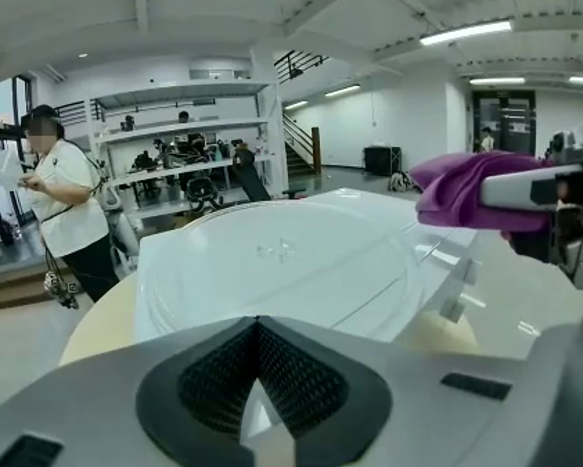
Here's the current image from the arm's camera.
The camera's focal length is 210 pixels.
Measured from the camera, the surface at 251,87 is 6.8 ft away.
The vector from the surface at 97,348 to the surface at 168,209 has a length of 5.8 ft.
Along the camera's viewing axis, the surface at 200,155 is 6.9 ft out.
The scene depth at the surface at 97,348 is 1.1 ft.
